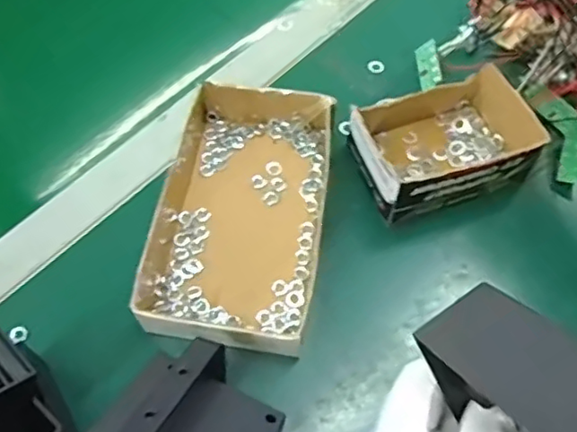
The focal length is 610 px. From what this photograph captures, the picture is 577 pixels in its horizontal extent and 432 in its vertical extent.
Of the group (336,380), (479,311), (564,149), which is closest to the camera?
(479,311)

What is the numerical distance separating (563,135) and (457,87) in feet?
0.264

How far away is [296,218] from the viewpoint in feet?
1.374

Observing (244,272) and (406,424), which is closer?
(406,424)

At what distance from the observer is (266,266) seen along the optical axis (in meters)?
0.401

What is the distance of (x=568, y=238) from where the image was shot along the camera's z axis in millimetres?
422

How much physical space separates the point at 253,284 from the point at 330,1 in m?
0.265

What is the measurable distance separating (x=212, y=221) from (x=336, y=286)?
0.094 meters

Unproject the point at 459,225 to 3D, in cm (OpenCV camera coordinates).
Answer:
(11.7, 0.6, 42.8)

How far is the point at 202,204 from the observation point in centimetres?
42.4

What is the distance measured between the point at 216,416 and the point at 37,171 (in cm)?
72.7

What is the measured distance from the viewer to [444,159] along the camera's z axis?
437mm

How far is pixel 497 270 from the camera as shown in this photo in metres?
0.419

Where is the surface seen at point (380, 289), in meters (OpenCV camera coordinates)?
(0.060, 0.049, 0.414)

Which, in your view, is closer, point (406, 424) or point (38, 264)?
point (406, 424)

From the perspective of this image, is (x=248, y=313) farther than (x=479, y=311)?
Yes

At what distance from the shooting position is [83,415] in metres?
0.363

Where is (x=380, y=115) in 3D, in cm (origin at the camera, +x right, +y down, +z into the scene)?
(6.5, -7.2, 44.3)

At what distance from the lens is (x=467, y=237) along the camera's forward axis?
1.398ft

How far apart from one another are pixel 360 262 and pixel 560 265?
0.428ft

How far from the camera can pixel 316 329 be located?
1.296 ft

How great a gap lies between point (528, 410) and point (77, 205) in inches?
12.60

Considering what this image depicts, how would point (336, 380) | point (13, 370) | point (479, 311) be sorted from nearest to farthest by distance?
point (479, 311) < point (13, 370) < point (336, 380)
